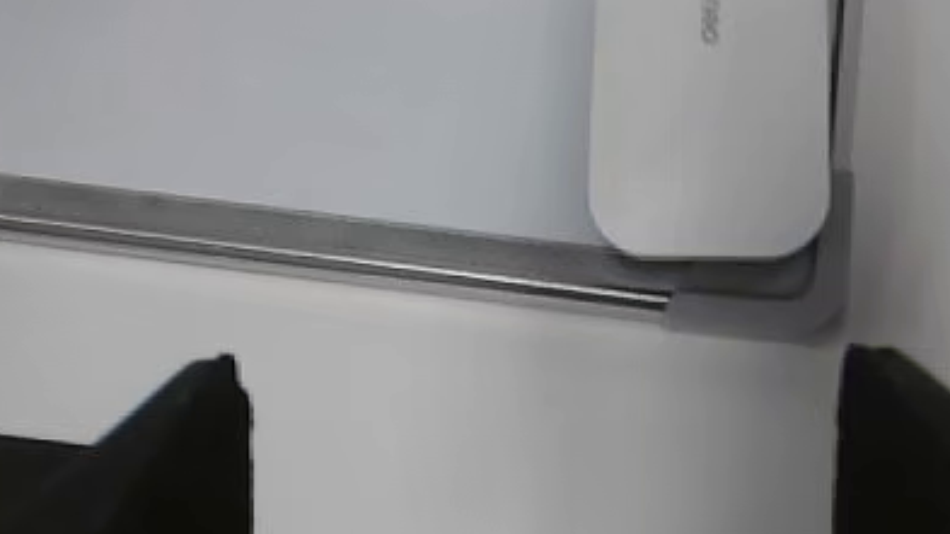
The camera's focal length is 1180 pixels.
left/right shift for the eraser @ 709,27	4.9 centimeters to the right.
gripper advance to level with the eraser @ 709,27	20.0 centimeters.
